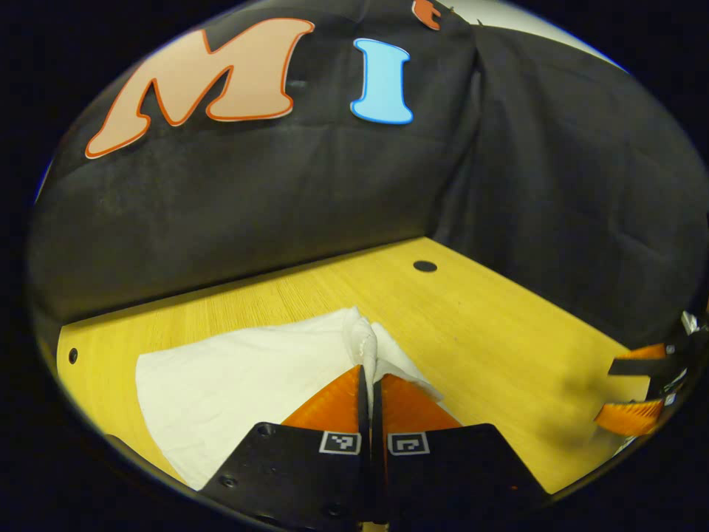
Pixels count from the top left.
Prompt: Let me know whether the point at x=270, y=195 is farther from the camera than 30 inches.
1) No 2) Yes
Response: 1)

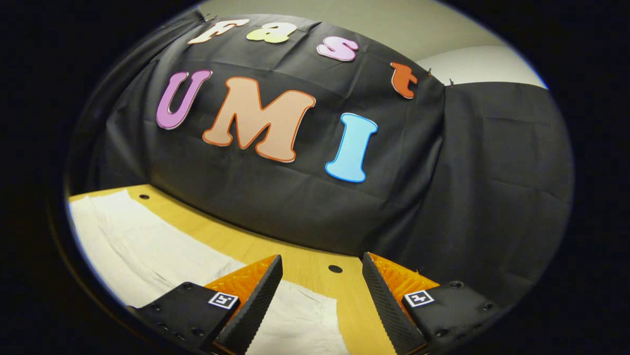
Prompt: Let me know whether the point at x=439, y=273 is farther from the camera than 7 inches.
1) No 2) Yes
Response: 2)

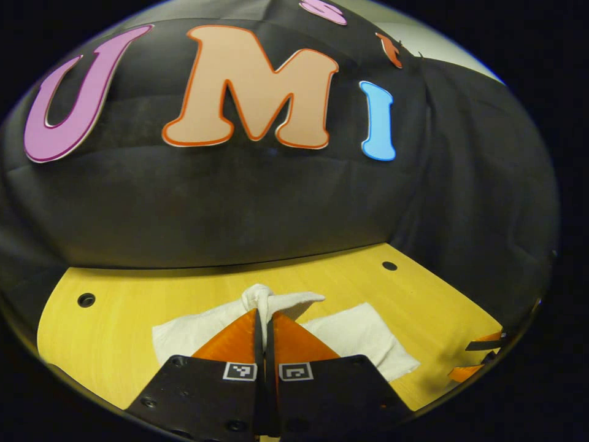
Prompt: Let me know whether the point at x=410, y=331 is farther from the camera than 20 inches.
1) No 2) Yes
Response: 1)

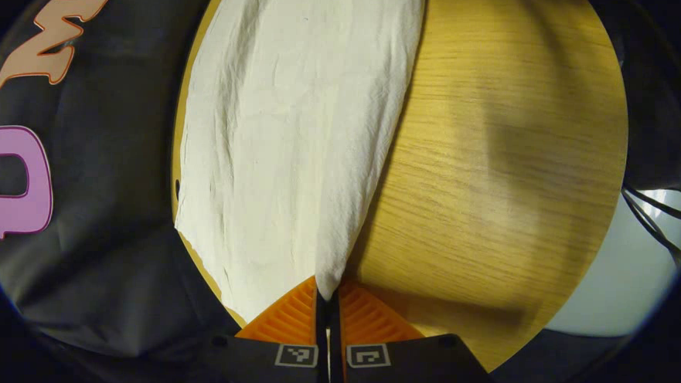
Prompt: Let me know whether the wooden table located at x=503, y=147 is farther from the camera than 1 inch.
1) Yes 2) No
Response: 1)

